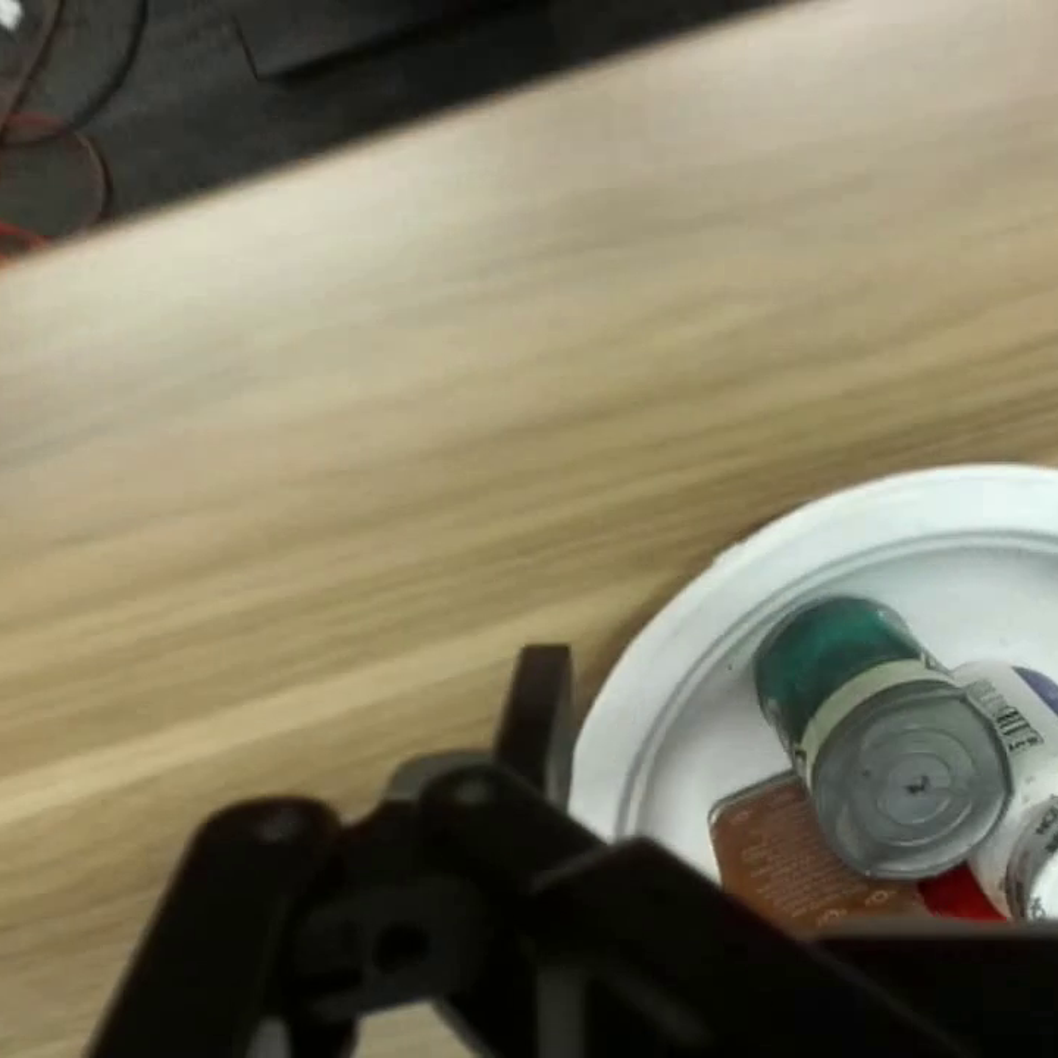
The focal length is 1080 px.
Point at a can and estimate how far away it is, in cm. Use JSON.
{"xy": [892, 744], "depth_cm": 20.8}
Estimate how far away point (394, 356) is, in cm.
26.3
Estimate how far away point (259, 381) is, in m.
0.262
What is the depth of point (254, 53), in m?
1.179
